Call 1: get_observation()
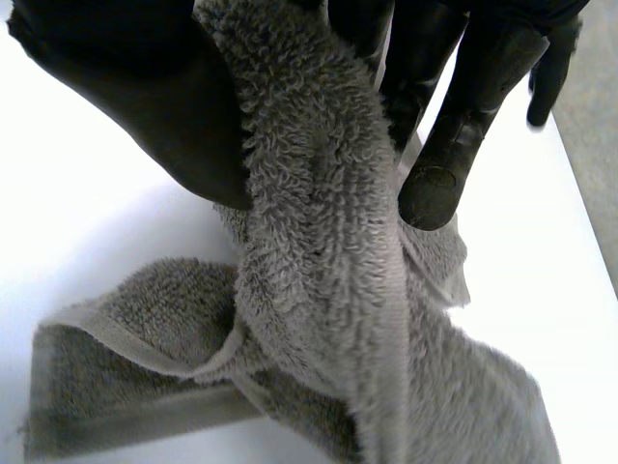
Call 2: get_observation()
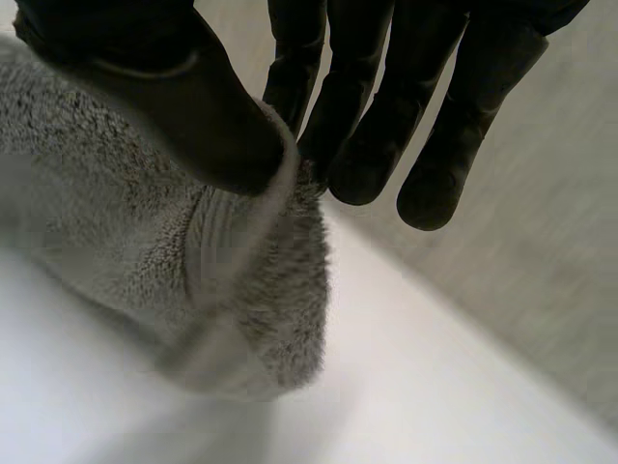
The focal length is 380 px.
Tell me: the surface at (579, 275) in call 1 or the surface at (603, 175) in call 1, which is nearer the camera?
surface at (579, 275) in call 1
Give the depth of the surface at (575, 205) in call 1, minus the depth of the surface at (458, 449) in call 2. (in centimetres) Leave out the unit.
27.9
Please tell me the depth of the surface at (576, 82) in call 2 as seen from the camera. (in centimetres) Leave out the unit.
55.0
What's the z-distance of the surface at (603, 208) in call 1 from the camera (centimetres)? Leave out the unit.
65.8
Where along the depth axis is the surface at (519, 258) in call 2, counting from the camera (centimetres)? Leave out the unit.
60.9
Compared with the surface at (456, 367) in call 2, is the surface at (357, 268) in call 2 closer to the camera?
No.
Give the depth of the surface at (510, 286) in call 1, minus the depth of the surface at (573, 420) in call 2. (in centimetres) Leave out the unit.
-12.7
